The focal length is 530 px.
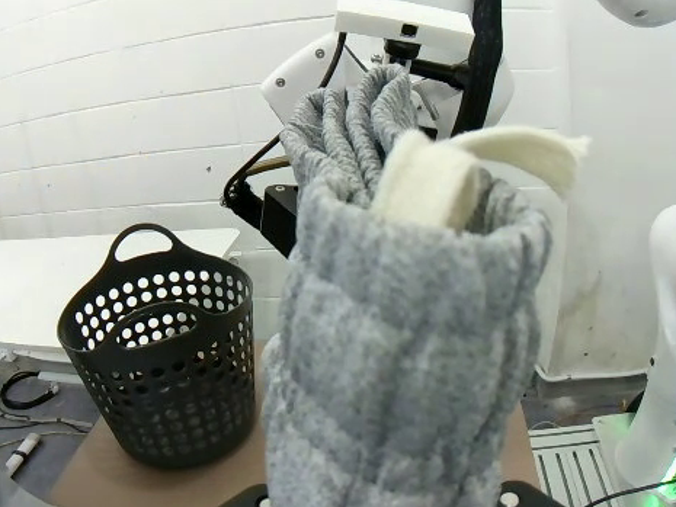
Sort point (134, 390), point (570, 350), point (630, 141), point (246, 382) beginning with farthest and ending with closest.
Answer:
1. point (570, 350)
2. point (630, 141)
3. point (246, 382)
4. point (134, 390)

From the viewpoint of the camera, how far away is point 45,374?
2163mm

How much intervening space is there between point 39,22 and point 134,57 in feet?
1.39

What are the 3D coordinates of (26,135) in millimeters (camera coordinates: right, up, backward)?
(-1163, 450, -1697)

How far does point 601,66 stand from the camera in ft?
4.70

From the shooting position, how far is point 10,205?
1818 millimetres

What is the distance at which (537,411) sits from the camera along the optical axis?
1686mm

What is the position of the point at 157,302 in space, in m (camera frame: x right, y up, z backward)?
(-0.251, -0.069, -0.700)

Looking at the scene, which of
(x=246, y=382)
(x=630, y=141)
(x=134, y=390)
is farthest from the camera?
(x=630, y=141)

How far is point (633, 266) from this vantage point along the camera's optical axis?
1.67 metres

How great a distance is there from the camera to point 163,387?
518mm

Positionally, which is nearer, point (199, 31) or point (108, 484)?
point (108, 484)

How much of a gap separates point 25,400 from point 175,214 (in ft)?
3.92

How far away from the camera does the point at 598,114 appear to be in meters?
1.49

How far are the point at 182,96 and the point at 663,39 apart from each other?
158.5 cm

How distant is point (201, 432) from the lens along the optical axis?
1.889 feet

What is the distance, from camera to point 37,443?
1.78 metres

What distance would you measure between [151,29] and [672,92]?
1718 millimetres

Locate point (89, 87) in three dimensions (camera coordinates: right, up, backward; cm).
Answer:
(-85.2, 58.0, -161.1)

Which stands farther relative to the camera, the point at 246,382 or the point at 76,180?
the point at 76,180

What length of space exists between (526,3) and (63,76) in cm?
156.6

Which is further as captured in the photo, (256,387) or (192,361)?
(256,387)

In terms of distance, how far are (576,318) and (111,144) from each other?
176.8 centimetres
